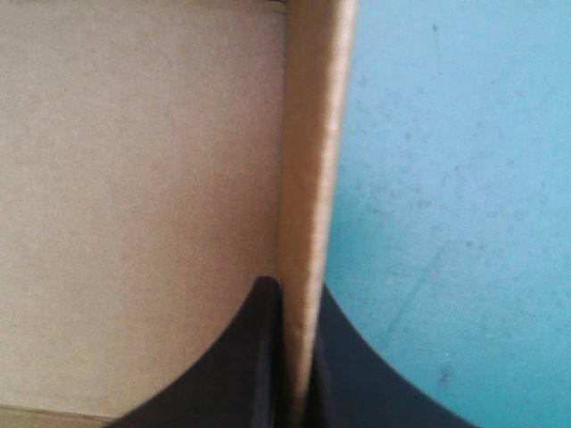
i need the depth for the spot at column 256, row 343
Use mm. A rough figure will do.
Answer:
Estimated at 85 mm.
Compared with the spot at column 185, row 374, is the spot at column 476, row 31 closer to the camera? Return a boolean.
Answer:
False
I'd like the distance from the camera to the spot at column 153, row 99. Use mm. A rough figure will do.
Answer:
I'd estimate 169 mm.
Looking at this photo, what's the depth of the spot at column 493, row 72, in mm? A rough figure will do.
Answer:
Maybe 181 mm.
